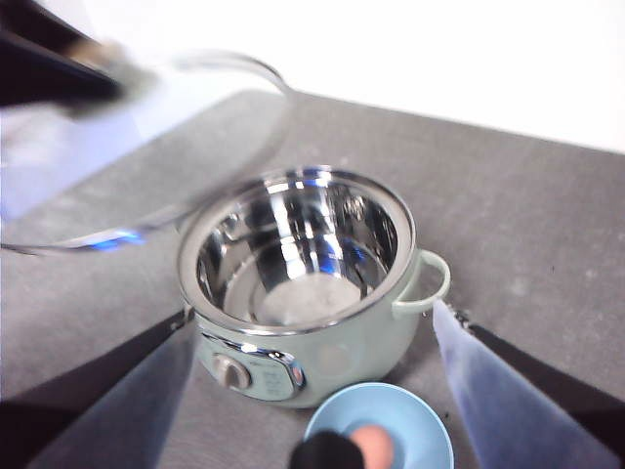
Side of the egg at (x=372, y=445) with respect to the end effector: left or right?

right

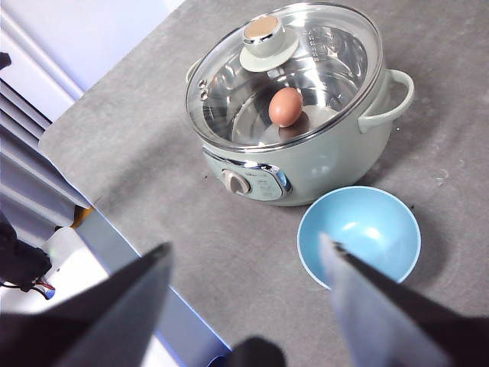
Side of the plate at (x=359, y=232) with respect to the end effector: left or right?

right

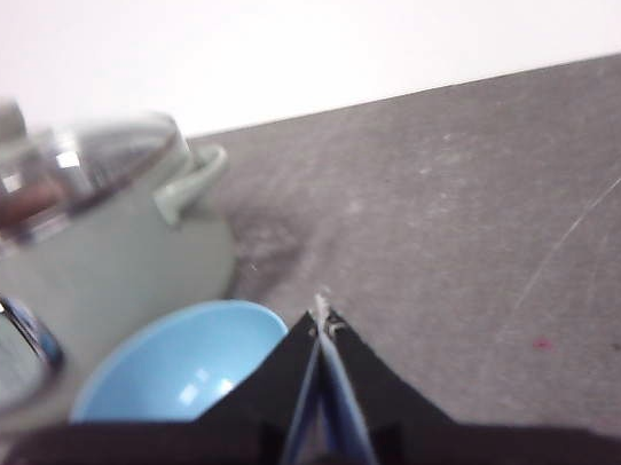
Side of the plate at (x=177, y=368) with respect to the end effector: left or right?

left

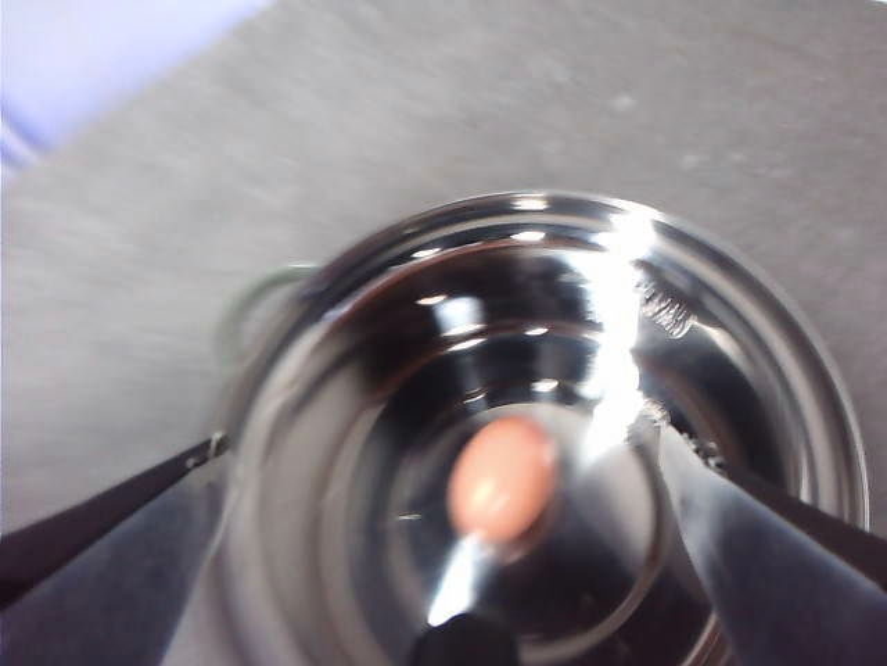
Side of the pinkish egg at (x=503, y=480) with respect to the end effector: left or right?

right

